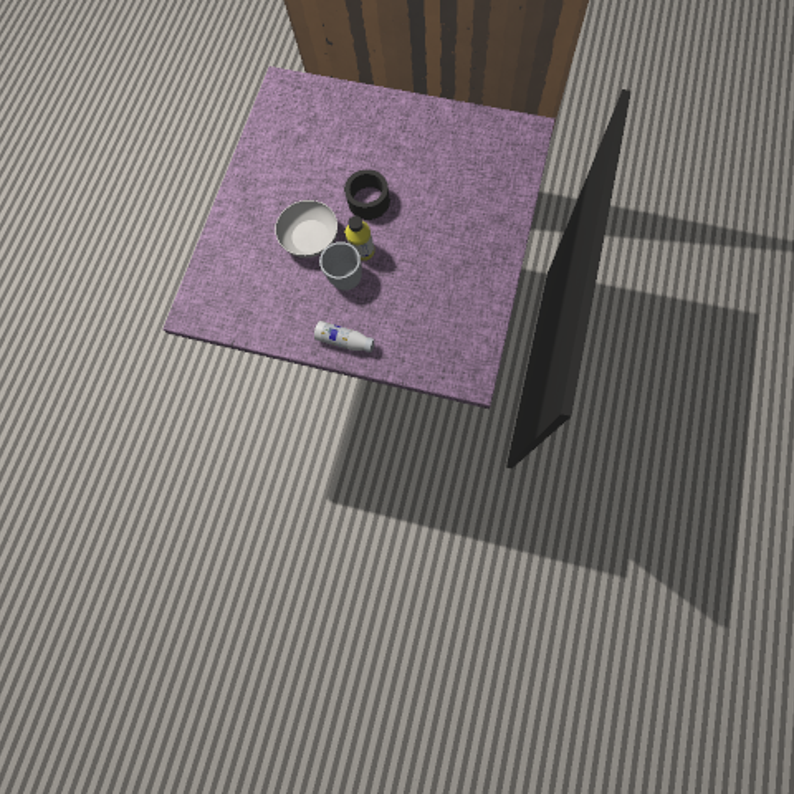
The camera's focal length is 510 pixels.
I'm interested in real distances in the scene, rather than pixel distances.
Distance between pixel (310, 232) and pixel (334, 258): 104 mm
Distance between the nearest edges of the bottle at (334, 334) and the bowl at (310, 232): 154 mm
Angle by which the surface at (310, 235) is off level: 0 degrees
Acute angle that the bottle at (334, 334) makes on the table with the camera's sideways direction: 18 degrees
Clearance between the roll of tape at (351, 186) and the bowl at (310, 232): 43 mm
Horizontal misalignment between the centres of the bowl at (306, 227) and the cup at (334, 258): 130 mm
